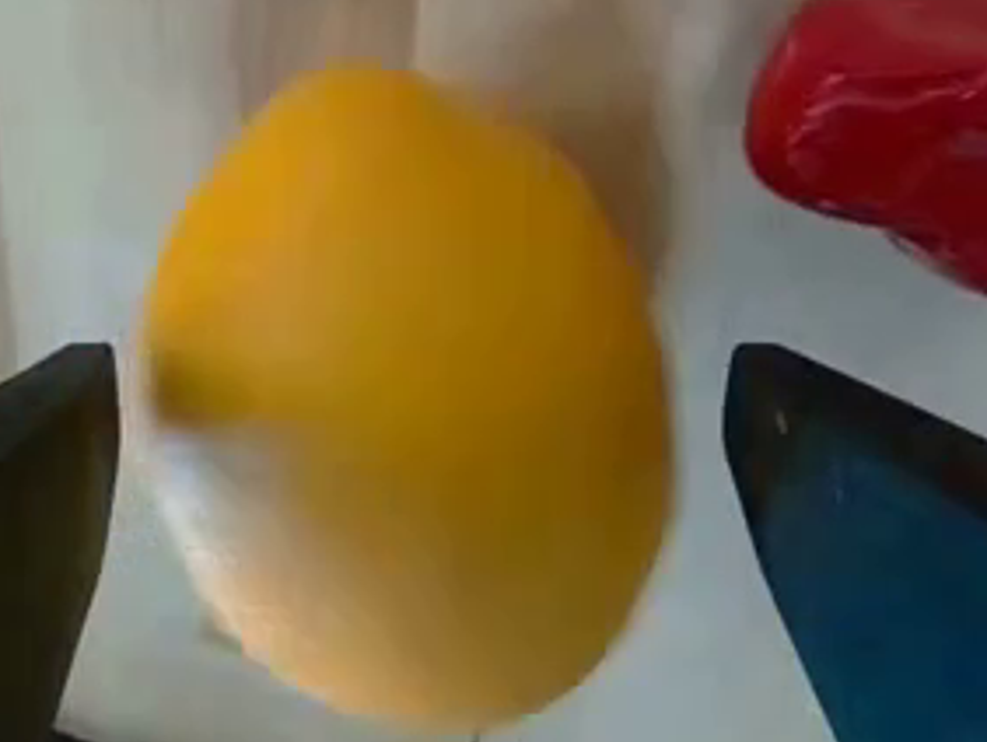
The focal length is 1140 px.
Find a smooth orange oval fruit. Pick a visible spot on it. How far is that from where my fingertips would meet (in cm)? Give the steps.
Where the fingertips would meet: at (438, 403), depth ≈ 11.0 cm
Smooth orange oval fruit: at (407, 383), depth ≈ 9.3 cm
Ahead = object depth - fingertip depth = 9.3 - 11.0 = -1.7 cm
Right of the fingertips ≈ -0.4 cm
Down from the fingertips ≈ -0.4 cm
Total distance = √(ahead² + right² + down²) = √((-1.7)² + (-0.4)² + (-0.4)²) = 1.8 cm
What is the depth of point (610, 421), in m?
0.10
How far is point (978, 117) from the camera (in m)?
0.09
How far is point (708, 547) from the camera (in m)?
0.15
